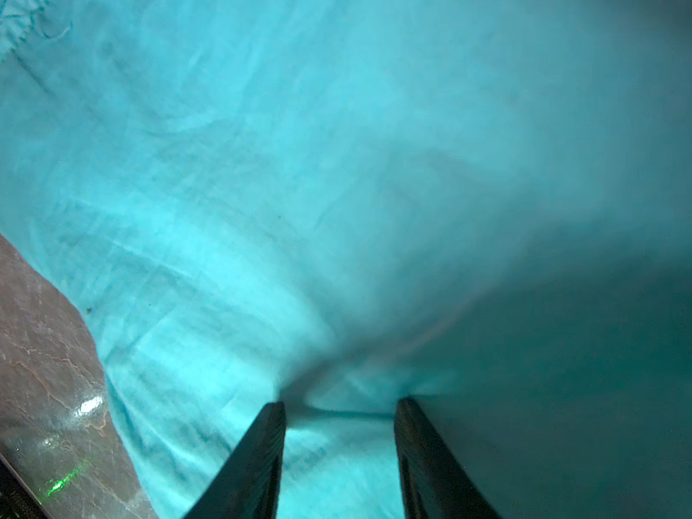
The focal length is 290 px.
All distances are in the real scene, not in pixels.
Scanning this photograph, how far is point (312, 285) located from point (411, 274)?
3.0cm

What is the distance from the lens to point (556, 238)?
0.248 ft

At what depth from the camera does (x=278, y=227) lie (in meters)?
0.091

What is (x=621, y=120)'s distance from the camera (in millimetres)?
67

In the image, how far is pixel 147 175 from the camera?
10.2 centimetres

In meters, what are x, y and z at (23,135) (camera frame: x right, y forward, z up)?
(-0.152, 0.131, 0.055)

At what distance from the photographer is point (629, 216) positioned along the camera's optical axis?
7.0cm

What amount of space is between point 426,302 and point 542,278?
0.098 ft

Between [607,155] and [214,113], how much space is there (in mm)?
109

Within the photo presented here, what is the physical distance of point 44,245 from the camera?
0.409 ft

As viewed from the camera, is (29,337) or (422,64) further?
(29,337)

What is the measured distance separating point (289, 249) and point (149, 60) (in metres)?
0.083

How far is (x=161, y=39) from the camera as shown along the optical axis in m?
0.098

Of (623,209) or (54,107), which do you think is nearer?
(623,209)

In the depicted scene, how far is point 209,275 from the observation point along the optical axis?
99mm

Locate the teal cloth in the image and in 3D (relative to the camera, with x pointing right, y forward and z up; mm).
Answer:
(240, 179), at (-34, 93, 24)

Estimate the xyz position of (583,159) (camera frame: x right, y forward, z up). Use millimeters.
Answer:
(56, 71, 22)

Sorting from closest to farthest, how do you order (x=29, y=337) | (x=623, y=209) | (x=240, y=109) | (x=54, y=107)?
(x=623, y=209), (x=240, y=109), (x=54, y=107), (x=29, y=337)
